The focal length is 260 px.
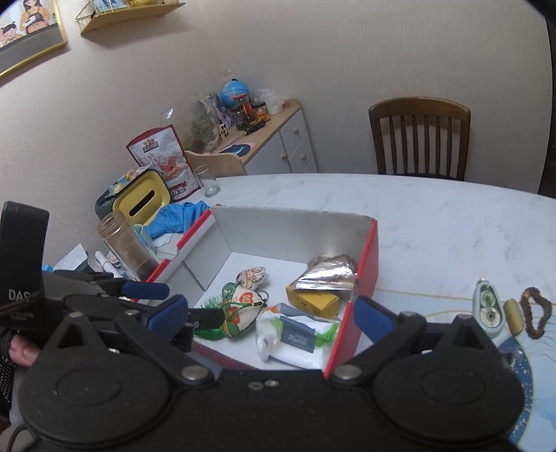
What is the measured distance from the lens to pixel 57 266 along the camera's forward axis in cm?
49.1

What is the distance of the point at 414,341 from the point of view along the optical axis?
0.244ft

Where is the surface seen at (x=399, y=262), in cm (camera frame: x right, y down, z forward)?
(19.6, 3.9, 36.7)

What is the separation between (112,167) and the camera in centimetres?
70.1

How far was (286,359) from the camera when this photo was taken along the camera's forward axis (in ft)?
0.949

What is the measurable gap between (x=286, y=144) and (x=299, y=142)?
14.8 cm

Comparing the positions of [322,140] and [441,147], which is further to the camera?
[322,140]

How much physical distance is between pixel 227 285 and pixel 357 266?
0.187 m

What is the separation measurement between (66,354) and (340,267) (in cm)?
31.8

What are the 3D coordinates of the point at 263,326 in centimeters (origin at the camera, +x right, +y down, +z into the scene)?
(-1.1, 11.1, 31.2)

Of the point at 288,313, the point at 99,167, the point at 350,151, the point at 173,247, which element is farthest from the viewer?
the point at 350,151

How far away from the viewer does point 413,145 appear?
98.1cm

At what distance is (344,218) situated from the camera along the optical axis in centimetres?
32.2

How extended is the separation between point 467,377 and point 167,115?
0.931m

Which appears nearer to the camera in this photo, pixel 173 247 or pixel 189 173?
pixel 173 247

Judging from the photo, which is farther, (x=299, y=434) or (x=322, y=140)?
(x=322, y=140)

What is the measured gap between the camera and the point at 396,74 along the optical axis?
0.832 metres

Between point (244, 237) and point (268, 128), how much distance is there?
2.110 feet

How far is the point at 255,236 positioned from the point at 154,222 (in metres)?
0.347

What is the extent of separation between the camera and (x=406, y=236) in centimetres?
39.9

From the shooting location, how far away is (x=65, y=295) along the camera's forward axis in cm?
12.4

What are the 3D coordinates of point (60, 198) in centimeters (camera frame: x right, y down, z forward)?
(-61.4, -11.2, 55.4)

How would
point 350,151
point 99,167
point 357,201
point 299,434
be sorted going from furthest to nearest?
point 350,151
point 99,167
point 357,201
point 299,434
